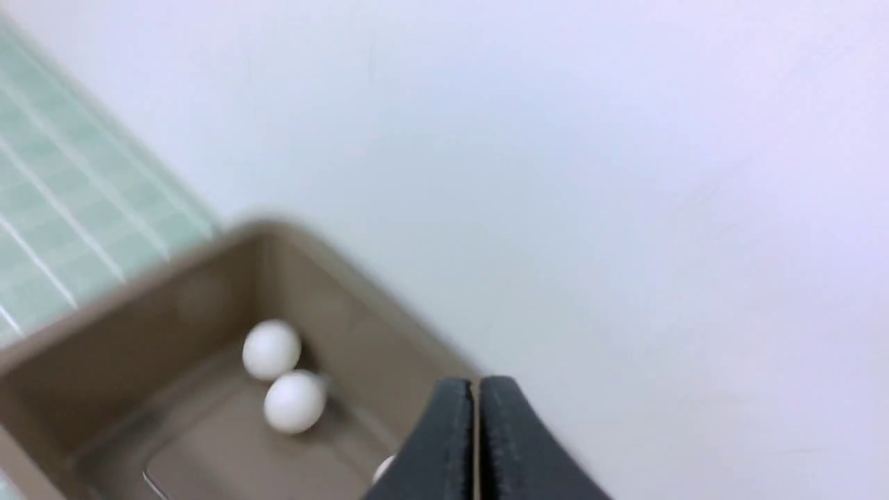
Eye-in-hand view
- the white ball at (273,346) how wide
(Unit: millimeters) Reply in plain English.
- 38 mm or so.
- What depth would a depth sensor at the camera report for the box at (134,424) (millimeters)? Reply in plain English.
- 371 mm or so.
- What's the distance to the white ball at (273,346) from the camera position (millimeters)? Reply in plain English.
- Its depth is about 402 mm.
